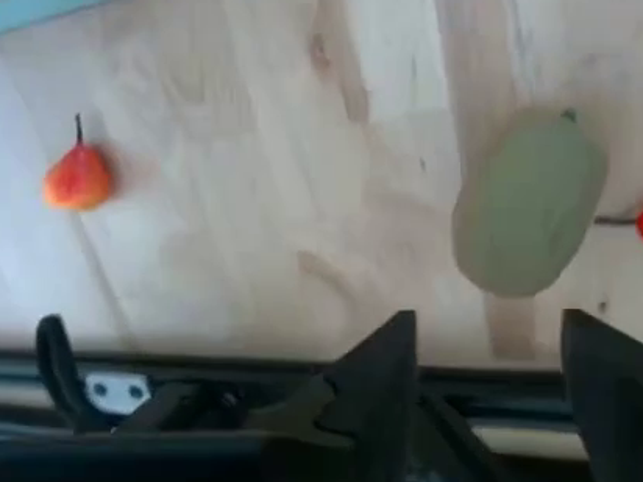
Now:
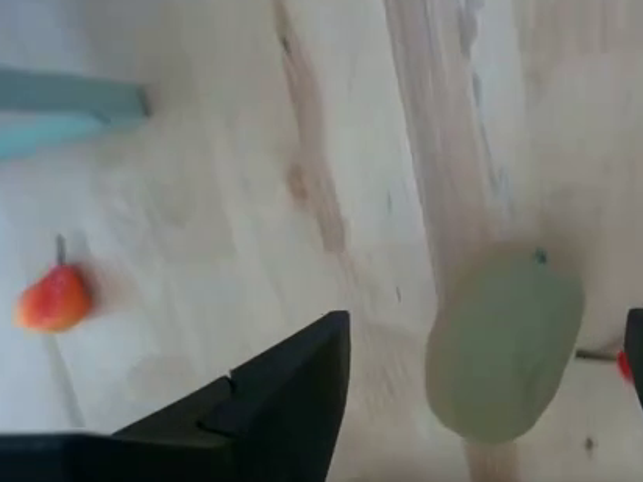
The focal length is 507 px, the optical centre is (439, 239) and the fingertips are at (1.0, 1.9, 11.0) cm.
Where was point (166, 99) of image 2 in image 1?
out of view
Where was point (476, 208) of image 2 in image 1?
[503, 74]
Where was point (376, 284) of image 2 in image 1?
[401, 156]
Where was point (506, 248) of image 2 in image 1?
[533, 115]
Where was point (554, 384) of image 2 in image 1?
[578, 242]
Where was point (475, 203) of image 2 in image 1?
[501, 69]
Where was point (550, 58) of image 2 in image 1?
out of view
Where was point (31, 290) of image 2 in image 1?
[55, 171]
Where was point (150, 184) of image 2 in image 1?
[164, 57]
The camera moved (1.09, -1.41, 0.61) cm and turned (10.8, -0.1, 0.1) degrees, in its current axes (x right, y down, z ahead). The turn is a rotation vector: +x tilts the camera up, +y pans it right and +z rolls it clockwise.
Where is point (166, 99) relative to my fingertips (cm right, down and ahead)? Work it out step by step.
Same point in image 1: out of view, so can't triangulate
Depth ≈ 23.2 cm
Right of the camera ≈ -12.7 cm
Down from the camera ≈ -6.5 cm
From the fingertips = (right, down, depth) - fingertips = (-12.7, -6.5, 23.2) - (1.0, 1.9, 11.0) = (-13.7, -8.4, 12.2) cm
Would closing now pinch that exact spot? no
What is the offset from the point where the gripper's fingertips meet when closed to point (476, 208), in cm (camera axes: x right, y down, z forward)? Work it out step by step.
Same point in image 1: (503, 74)
Lens distortion: small
With the camera's turn undone = (503, 74) rotated by (-10.8, 0.1, -0.1) degrees = (501, 175)
Parallax in y = 175 - 208 = -33 px
Pixels from centre = 175 - 239 = -64 px
Depth = (focal length × move down - pixels from centre × move ahead) / parallax = (507 × (-1.41) - (-64) × 0.61) / (-33) = (-714.87 - (-39.04)) / (-33) = -675.83 / (-33) = 20.5 cm
Right of the camera = (x - centre x) × depth / focal length = (476 - 439) × 20.5 / 507 = 1.5 cm
Down from the camera = (y - centre y) × depth / focal length = (208 - 239) × 20.5 / 507 = -1.3 cm
From the fingertips = (right, down, depth) - fingertips = (1.5, -1.3, 20.5) - (1.0, 1.9, 11.0) = (0.5, -3.2, 9.5) cm
Would closing now pinch that exact spot? no
